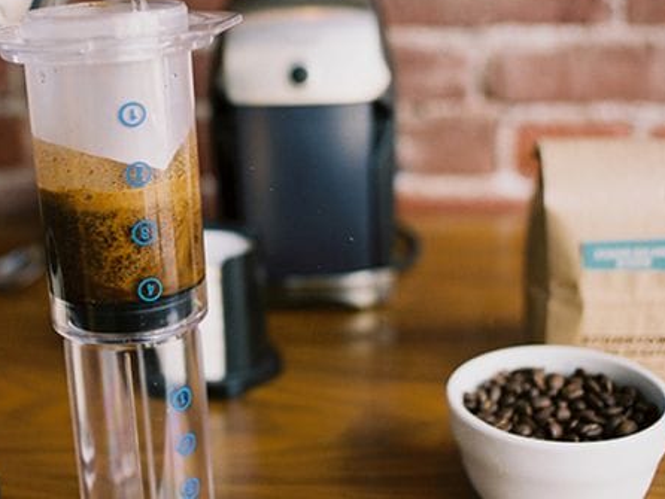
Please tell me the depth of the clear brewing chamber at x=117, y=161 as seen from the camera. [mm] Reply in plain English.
The range from the camera to the clear brewing chamber at x=117, y=161 is 669 millimetres.

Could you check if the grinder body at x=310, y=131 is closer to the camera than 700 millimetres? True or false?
false

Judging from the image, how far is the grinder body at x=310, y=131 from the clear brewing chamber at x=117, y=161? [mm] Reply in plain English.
The estimated distance from the clear brewing chamber at x=117, y=161 to the grinder body at x=310, y=131 is 249 millimetres.

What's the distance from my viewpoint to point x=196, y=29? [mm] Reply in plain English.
The camera sees point x=196, y=29 at a depth of 676 millimetres.

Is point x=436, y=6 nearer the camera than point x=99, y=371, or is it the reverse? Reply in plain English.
In this photo, of point x=436, y=6 and point x=99, y=371, the one closer to the camera is point x=99, y=371.

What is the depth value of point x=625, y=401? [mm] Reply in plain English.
Judging by eye, point x=625, y=401 is 729 millimetres from the camera.

